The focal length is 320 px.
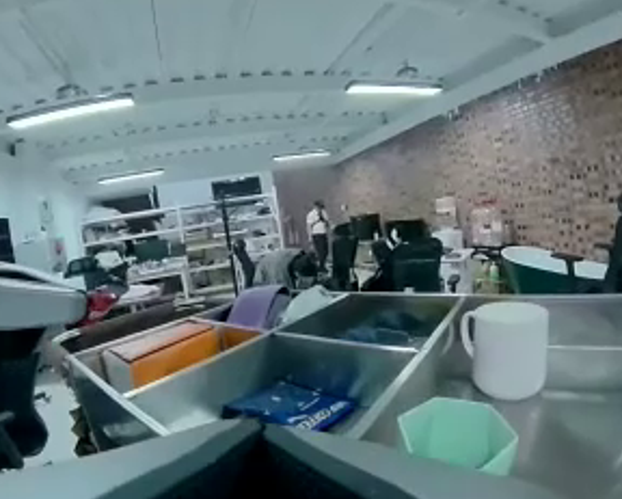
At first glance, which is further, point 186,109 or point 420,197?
point 420,197

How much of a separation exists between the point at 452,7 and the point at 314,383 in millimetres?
2833

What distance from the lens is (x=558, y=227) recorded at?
2911 millimetres

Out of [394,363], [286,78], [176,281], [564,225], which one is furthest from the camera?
[176,281]

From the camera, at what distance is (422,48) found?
3.039 meters

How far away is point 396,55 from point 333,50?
70.1cm

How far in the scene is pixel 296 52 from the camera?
293.6cm

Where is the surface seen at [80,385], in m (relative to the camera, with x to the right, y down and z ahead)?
(-0.305, 0.183, 0.352)

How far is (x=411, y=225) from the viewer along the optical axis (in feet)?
7.561

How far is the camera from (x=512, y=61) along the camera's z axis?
297.4cm

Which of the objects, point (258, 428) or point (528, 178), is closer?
point (258, 428)

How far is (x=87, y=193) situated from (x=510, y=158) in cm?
527.8

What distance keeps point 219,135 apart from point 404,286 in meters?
3.020

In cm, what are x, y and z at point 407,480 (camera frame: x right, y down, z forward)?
(2.5, 5.6, 6.8)

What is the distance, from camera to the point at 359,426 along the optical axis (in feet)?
0.700

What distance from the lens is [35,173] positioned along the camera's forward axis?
3.351 m

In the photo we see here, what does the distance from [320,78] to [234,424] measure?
3945 mm

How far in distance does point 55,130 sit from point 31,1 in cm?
258.1

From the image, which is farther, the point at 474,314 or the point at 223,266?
the point at 223,266

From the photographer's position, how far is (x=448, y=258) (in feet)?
8.673

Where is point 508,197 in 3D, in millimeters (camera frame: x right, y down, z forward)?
(2195, -580, 3377)

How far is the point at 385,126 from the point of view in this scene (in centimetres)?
447.2

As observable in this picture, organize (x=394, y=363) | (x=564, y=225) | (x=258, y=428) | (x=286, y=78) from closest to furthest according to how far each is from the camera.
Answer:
(x=258, y=428) → (x=394, y=363) → (x=564, y=225) → (x=286, y=78)
